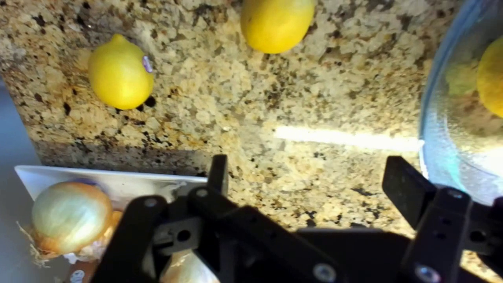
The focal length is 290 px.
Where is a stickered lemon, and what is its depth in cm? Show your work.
Location: (121, 74)
Edges: (98, 97), (143, 52)
Size in the image = √((143 - 98)² + (97 - 52)²) = 64 px
Physical size ≈ 5.9 cm
Depth = focal length · physical size / size in the image = 290 · 5.9 / 64 = 26.7 cm
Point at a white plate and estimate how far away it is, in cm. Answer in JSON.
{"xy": [129, 179], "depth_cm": 37.4}
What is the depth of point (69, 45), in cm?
30.6
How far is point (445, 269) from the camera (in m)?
0.071
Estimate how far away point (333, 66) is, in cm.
27.6
